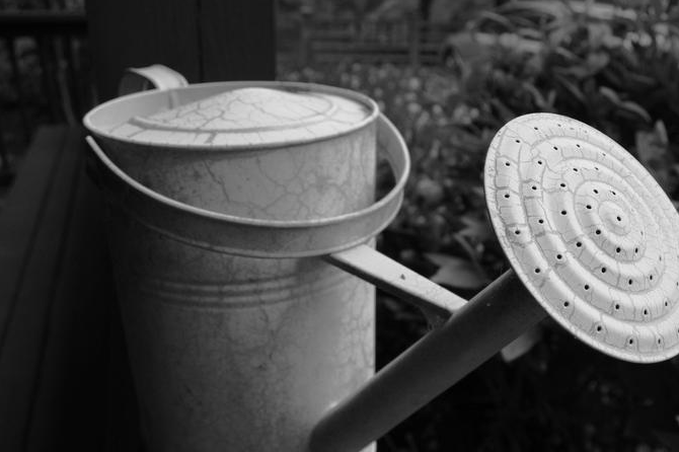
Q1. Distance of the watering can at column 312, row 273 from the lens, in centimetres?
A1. 61.9 cm

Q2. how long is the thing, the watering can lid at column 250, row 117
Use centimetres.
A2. 15.8 cm

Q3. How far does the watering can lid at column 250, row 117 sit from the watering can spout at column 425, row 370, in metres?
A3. 0.179 m

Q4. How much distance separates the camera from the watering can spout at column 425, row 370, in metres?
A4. 0.573 m

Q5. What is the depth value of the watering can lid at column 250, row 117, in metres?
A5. 0.611 m

